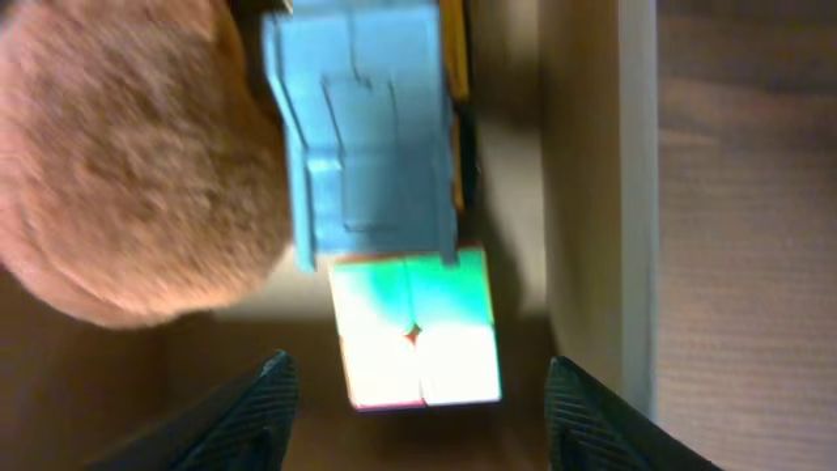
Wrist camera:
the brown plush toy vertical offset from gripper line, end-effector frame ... up: 1 inch
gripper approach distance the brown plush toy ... 1 inch
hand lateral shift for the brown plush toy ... left: 3 inches
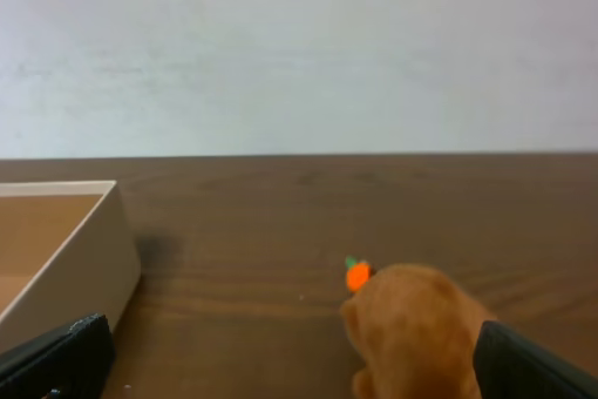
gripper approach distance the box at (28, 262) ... 9 inches
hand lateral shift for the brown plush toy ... right: 3 inches
